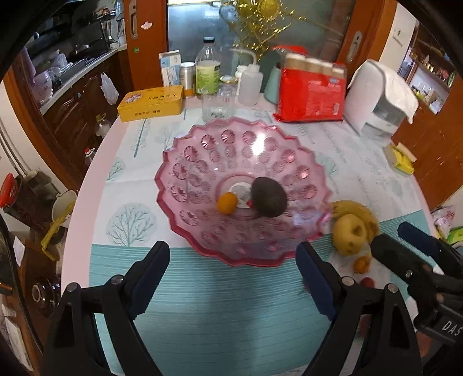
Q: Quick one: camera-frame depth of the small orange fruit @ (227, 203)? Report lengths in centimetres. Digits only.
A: 27.6
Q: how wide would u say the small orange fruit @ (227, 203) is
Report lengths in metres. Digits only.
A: 0.032
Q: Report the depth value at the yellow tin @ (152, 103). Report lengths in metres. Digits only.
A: 0.390
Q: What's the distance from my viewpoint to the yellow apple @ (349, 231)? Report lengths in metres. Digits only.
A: 0.245
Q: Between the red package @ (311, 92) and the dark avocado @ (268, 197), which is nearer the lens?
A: dark avocado
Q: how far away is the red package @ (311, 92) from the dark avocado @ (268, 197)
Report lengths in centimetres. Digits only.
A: 35.6
